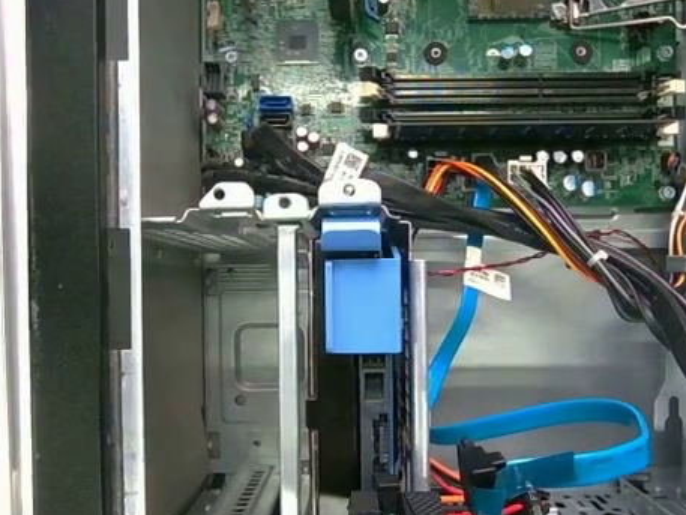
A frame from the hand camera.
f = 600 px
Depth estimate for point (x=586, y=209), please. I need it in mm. roughly 305 mm
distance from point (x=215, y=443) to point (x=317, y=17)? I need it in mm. roughly 229 mm
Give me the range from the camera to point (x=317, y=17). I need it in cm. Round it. roughly 31 cm
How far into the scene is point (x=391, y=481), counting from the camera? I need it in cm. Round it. roughly 16 cm
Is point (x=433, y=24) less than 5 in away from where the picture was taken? no
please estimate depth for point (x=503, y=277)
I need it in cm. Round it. roughly 27 cm
